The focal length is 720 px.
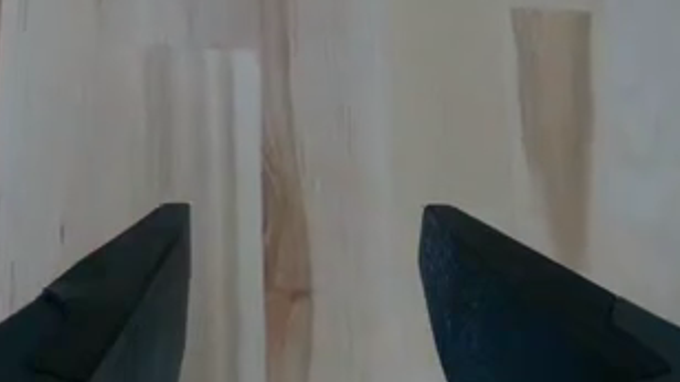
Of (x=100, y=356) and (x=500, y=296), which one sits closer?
(x=100, y=356)

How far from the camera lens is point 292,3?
0.823 feet

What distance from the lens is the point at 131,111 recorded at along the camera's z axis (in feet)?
0.761

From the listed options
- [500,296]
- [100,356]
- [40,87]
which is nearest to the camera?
[100,356]

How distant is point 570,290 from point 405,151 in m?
0.172

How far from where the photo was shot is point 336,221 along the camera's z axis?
0.245 meters

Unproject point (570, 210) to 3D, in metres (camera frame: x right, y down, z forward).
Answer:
(0.080, 0.006, 0.266)

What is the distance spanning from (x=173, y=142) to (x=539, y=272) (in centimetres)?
16.9

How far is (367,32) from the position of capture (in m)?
0.256

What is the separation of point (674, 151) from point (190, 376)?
0.629 feet

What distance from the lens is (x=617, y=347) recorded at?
0.232ft

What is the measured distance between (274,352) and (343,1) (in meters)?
0.124

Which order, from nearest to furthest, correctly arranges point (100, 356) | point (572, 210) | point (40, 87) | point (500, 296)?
point (100, 356), point (500, 296), point (40, 87), point (572, 210)

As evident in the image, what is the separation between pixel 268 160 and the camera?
24.2 centimetres

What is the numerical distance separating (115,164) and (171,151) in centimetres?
1.9

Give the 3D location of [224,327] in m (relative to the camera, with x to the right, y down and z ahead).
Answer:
(-0.038, 0.043, 0.231)

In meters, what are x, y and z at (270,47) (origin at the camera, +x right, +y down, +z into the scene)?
(-0.025, -0.050, 0.247)

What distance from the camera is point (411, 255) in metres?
0.250

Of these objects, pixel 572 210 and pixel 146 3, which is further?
pixel 572 210

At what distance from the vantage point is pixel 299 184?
0.797 ft

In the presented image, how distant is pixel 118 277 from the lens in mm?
78

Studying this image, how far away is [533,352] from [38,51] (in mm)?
200

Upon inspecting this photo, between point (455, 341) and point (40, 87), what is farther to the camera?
point (40, 87)
